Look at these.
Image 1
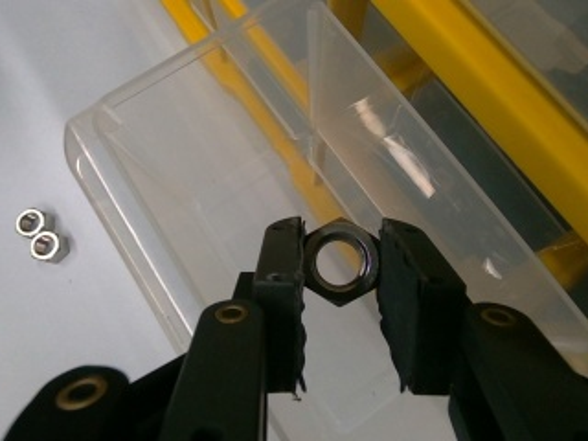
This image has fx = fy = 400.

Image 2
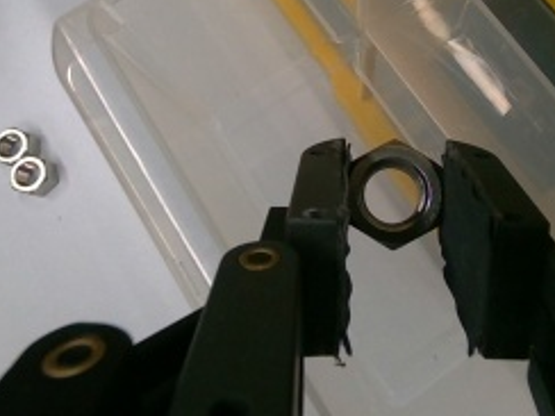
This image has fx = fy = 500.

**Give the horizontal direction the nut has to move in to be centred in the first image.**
Right.

